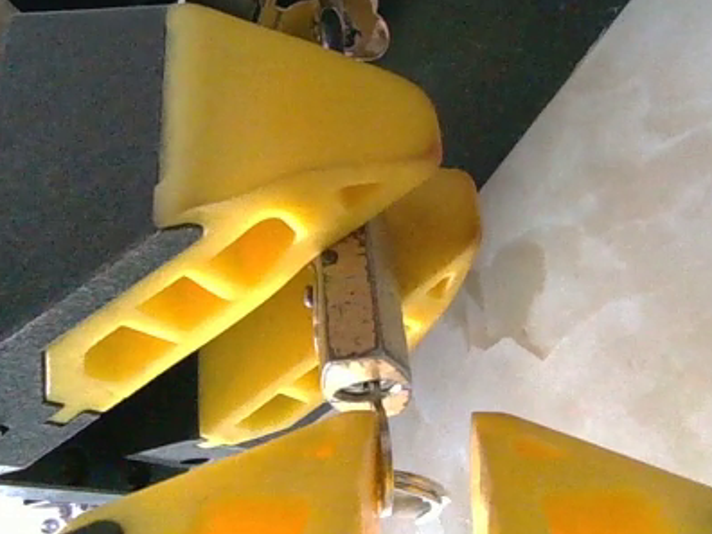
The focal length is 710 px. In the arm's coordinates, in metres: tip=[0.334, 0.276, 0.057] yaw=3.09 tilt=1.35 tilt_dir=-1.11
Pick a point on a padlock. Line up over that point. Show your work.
Padlock: pixel (360, 320)
Going straight down, the gripper lands at: (694, 470)
Error right in the picture ≈ 0.001 m
Error up in the picture ≈ 0.015 m
Picture right, in the arm's axes = (cos(yaw), sin(yaw)) = (cos(3.09), sin(3.09)) = (-0.999, 0.052)
Picture up, in the arm's axes = (-sin(yaw), cos(yaw)) = (-0.052, -0.999)
Move = error right × picture right + error up × picture up = 0.001 × (-0.999, 0.052) + 0.015 × (-0.052, -0.999) = (-0.002, -0.015) m
New position = tip + move = (0.334, 0.276) + (-0.002, -0.015) = (0.332, 0.261) m
Length of the move = √((-0.002)² + (-0.015)²) = 0.015 m
Lined up before moving (within 0.02 m)? 0.015 < 0.02, so yes
